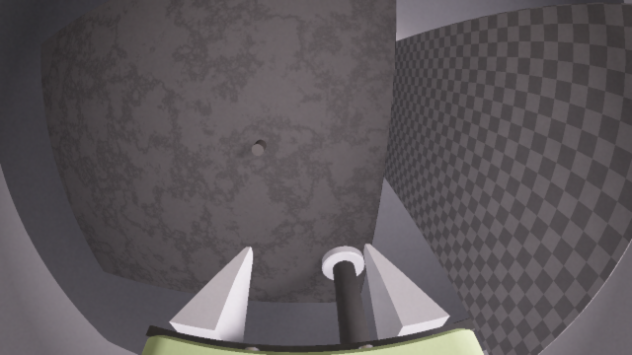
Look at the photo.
Operator: Is the cap near (259,147) nearer than 60 cm to the camera or not? True or false?
Robot: true
Operator: At what distance from the camera does pixel (330,201) appear? (Unit: cm)
Robot: 41.6 cm
Operator: Any idea how far pixel (434,239) is from the cap near (259,147)? (Unit: cm)
Robot: 66.9 cm
Operator: Quick one: depth of pixel (451,171)? (Unit: cm)
Robot: 63.2 cm
Operator: Would you say pixel (114,267) or pixel (86,129) is farther from the camera?
Robot: pixel (114,267)
